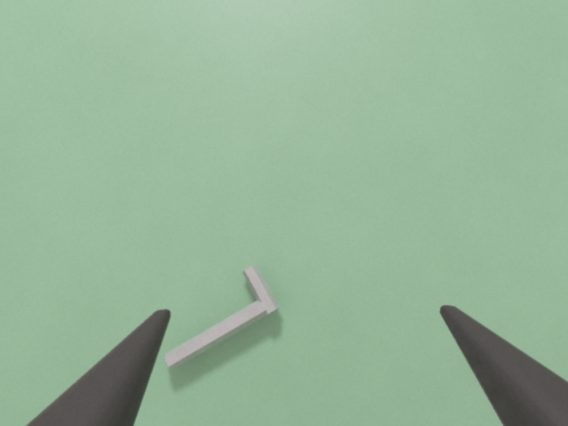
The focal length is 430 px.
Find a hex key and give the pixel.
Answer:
(230, 323)

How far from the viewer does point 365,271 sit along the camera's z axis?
0.226 m

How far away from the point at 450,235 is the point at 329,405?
0.348 feet

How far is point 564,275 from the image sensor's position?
0.216 meters

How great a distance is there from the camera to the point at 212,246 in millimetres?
236

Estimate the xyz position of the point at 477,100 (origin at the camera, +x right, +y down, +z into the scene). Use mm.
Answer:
(106, -61, 239)

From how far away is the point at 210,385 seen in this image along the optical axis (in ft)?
0.725

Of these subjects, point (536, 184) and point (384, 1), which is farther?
point (384, 1)

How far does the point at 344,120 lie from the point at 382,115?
2.1 centimetres

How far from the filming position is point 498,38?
245mm

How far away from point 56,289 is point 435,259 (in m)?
0.205

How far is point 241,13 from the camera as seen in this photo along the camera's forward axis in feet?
0.864

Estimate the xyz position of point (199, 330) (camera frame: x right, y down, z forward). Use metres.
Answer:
(-0.045, 0.062, 0.227)

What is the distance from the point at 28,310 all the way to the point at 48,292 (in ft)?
0.048

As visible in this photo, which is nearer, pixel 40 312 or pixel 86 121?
pixel 40 312

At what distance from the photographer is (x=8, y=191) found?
254 mm

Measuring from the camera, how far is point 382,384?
0.214 m
